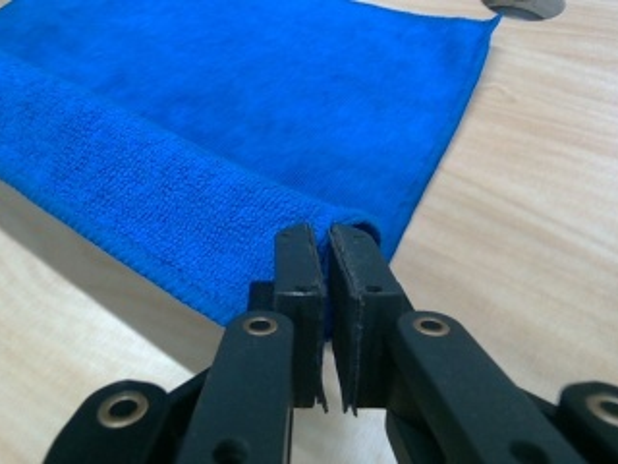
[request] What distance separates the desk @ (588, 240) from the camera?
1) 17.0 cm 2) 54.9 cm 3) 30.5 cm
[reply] 1
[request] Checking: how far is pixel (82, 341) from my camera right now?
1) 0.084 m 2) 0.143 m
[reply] 2
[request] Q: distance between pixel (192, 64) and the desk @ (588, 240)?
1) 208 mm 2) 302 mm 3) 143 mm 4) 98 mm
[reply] 1
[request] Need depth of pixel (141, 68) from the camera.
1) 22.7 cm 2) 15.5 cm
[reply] 1
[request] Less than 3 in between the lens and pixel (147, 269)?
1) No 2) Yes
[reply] 1
